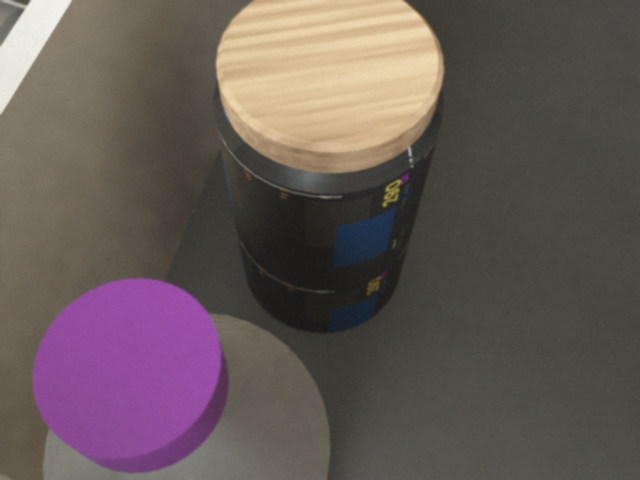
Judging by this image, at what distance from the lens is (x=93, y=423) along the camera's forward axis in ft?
0.35

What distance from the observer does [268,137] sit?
0.21 m

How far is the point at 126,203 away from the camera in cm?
27.8

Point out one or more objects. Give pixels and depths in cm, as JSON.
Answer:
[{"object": "bottle", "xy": [169, 392], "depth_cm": 11.0}]

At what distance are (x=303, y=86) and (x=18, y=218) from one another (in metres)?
0.09

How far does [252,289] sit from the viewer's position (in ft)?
1.08

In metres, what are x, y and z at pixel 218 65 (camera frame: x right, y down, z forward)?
(-0.032, -0.055, 0.218)

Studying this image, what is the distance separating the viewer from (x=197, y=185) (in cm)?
36.2

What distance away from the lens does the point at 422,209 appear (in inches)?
14.51

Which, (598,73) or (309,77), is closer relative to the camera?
(309,77)

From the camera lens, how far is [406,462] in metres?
0.31

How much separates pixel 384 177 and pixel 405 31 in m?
0.05

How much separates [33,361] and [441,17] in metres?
0.32

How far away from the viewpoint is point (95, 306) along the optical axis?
0.12 meters

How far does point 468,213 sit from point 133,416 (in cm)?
28.4

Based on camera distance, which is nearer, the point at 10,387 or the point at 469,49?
the point at 10,387

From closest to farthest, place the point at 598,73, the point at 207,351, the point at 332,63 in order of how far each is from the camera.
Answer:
1. the point at 207,351
2. the point at 332,63
3. the point at 598,73

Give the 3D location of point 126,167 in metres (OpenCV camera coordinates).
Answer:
(-0.075, -0.028, 0.269)
